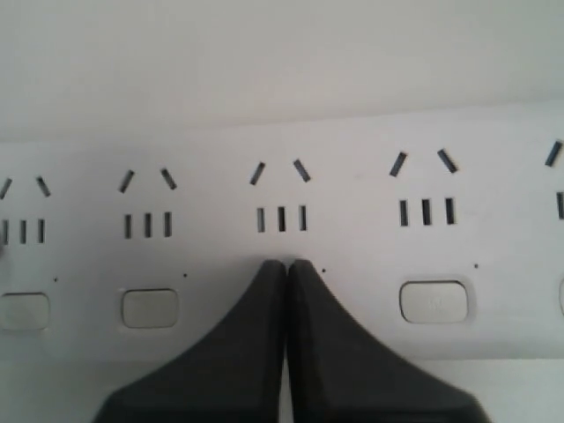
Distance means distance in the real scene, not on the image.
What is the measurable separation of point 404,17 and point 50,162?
122 mm

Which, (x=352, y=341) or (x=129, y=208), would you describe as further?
(x=129, y=208)

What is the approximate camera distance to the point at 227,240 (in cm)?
12.2

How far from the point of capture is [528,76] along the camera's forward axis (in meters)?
0.139

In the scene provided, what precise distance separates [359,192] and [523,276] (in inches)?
1.85

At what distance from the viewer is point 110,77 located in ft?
0.521

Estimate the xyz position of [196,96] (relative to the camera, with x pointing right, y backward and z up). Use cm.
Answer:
(-3.0, -15.4, 3.4)

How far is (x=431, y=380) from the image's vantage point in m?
0.062

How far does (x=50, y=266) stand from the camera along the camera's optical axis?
5.05 inches

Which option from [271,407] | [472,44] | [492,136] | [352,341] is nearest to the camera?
[271,407]

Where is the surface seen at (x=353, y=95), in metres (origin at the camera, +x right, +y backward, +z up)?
(0.024, -0.147, 0.033)

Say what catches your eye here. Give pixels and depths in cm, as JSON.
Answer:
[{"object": "switches", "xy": [151, 308], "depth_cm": 12.4}]

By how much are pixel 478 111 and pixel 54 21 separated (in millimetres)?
151

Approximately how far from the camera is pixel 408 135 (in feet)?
0.394

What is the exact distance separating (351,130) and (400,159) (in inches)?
0.61

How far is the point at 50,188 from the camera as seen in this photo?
0.130 meters

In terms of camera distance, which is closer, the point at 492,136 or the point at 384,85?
the point at 492,136

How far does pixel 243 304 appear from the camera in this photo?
91 mm
